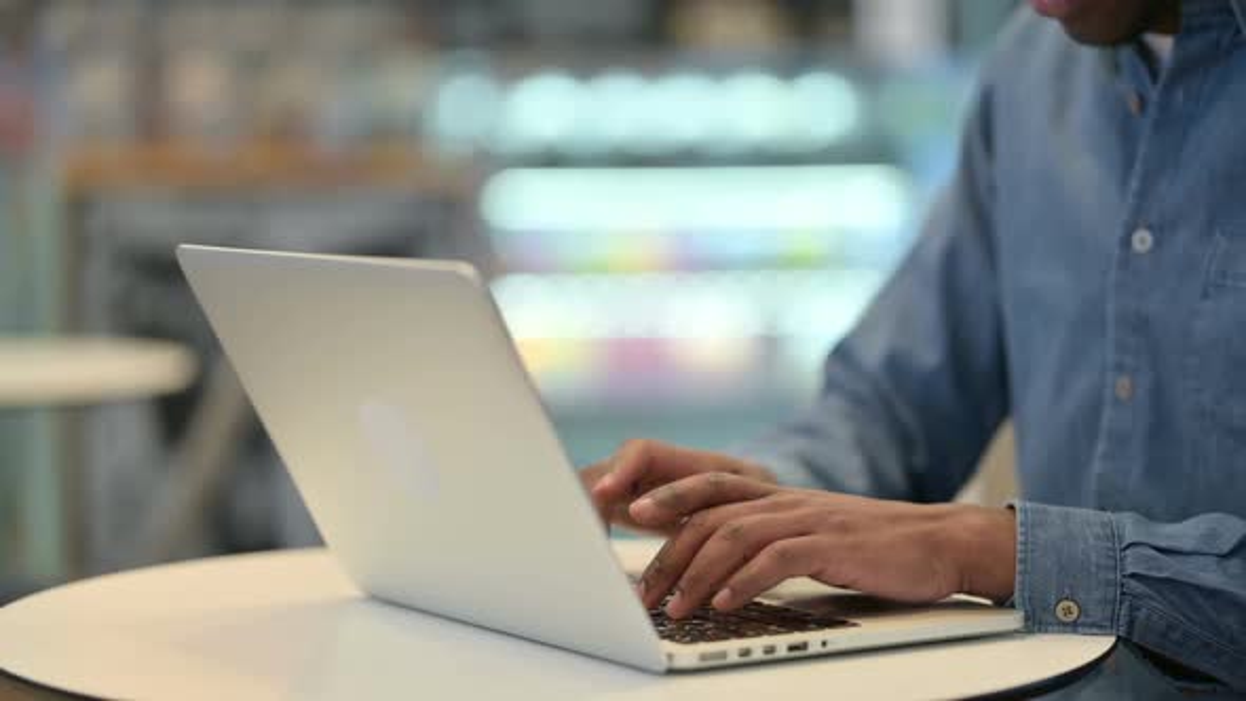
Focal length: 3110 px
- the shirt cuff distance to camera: 168 cm
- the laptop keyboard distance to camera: 162 cm
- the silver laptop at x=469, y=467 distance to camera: 156 cm
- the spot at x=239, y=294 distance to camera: 168 cm
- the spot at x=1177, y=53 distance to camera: 195 cm
